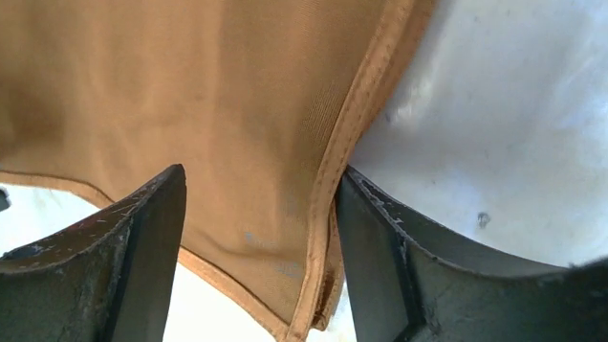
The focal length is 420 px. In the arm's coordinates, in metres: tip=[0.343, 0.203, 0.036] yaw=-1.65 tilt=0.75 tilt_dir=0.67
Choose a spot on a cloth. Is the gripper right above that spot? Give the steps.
Cloth: pixel (190, 17)
Going straight down, the gripper lands at: (282, 156)
Error right in the picture ≈ -0.044 m
Error up in the picture ≈ 0.050 m
Picture right, in the arm's axes = (cos(yaw), sin(yaw)) = (cos(-1.65), sin(-1.65)) = (-0.079, -0.997)
Picture up, in the arm's axes = (-sin(yaw), cos(yaw)) = (0.997, -0.079)
Move = error right * picture right + error up * picture up = -0.044 * (-0.079, -0.997) + 0.050 * (0.997, -0.079) = (0.053, 0.040) m
Goal = tip + move = (0.343, 0.203) + (0.053, 0.040) = (0.396, 0.243) m
Length of the move = sqrt(0.053^2 + 0.040^2) = 0.066 m
Lined up (within 0.02 m)? 0.066 >= 0.02, so no
